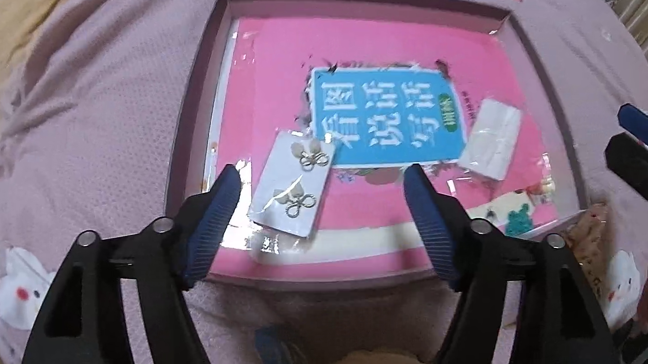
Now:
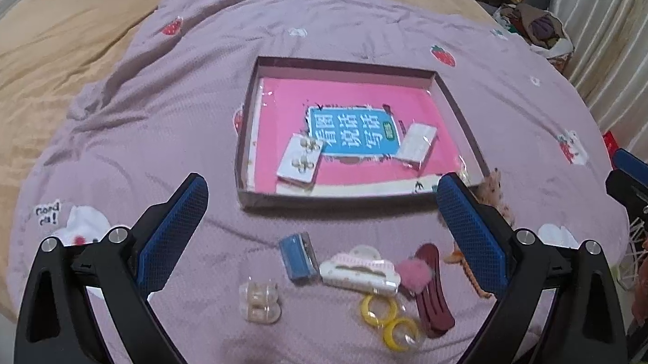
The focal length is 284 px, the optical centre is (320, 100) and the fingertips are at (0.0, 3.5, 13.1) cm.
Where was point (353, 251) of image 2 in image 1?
[377, 353]
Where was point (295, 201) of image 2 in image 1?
[276, 284]
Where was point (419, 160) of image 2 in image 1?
[498, 176]
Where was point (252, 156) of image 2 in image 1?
[209, 174]
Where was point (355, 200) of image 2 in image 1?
[388, 276]
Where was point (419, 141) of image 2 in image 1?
[498, 136]
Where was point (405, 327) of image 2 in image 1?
out of view
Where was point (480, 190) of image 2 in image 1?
[572, 229]
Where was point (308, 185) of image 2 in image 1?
[304, 238]
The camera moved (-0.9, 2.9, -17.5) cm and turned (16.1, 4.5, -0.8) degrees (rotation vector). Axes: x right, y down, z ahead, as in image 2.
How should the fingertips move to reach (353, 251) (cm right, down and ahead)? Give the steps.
Match in image 1: (377, 353)
Lens distortion: too large to triangulate
Depth by eye ≈ 24.1 cm
Right of the camera ≈ 3.2 cm
Down from the camera ≈ 14.4 cm
Offset = (right, down, depth) - fingertips = (3.2, 14.4, 24.1) - (0.0, 3.5, 13.1) = (3.2, 10.9, 11.0) cm
Is that point where the fingertips would close? no
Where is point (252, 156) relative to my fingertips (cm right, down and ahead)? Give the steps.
Match in image 1: (209, 174)
Lens distortion: small
Corrected for the turn = (209, 174) rotated by (-16.1, -4.5, 0.8) degrees = (164, 272)
Disparity in y = 272 - 156 = 116 px
Pixels from centre = 272 - 100 = 172 px
Depth = (focal length · move down - pixels from centre · move ahead) / disparity = (284 · 2.9 - 172 · (-17.5)) / 116 = (823.6 - (-3010)) / 116 = 3833.6 / 116 = 33.0 cm
Right of the camera ≈ -8.1 cm
Down from the camera ≈ 6.8 cm
Offset = (right, down, depth) - fingertips = (-8.1, 6.8, 33.0) - (0.0, 3.5, 13.1) = (-8.1, 3.3, 19.9) cm
Is that point where the fingertips would close? no
